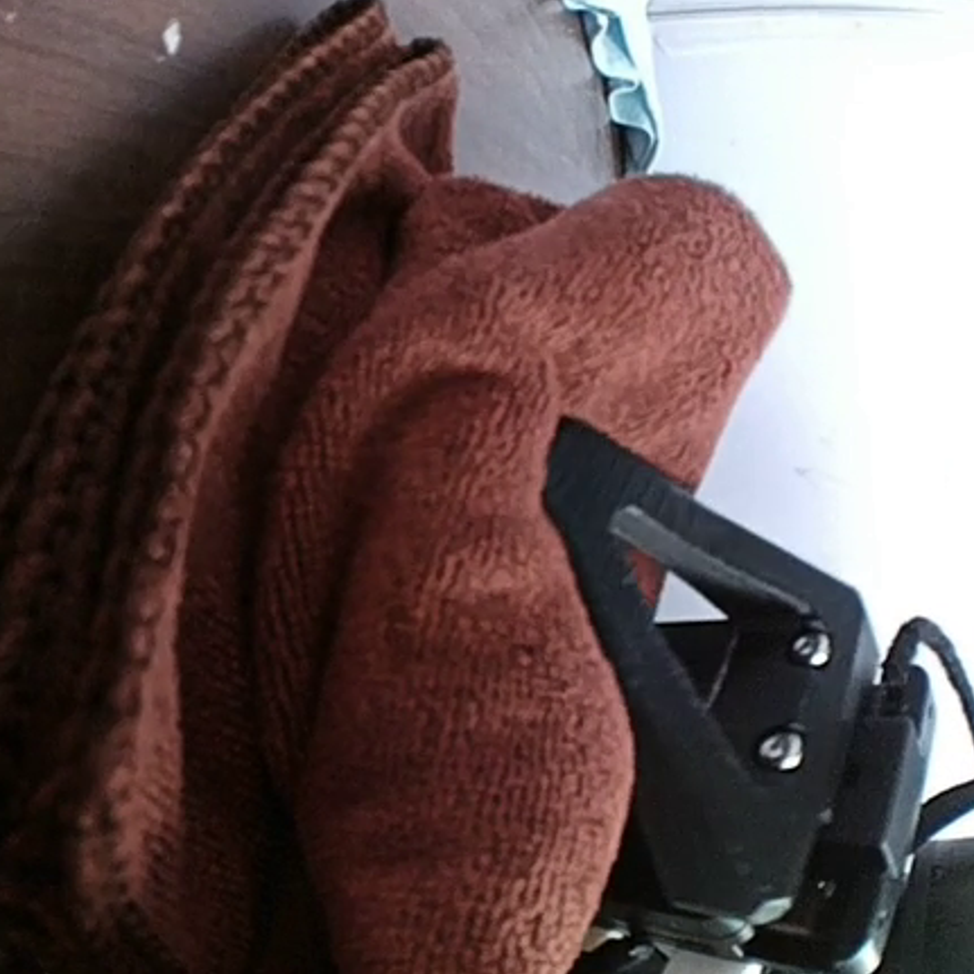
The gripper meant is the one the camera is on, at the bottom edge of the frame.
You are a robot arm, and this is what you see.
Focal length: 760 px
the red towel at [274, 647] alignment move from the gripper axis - left by 17 mm; up by 46 mm
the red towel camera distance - 78 mm
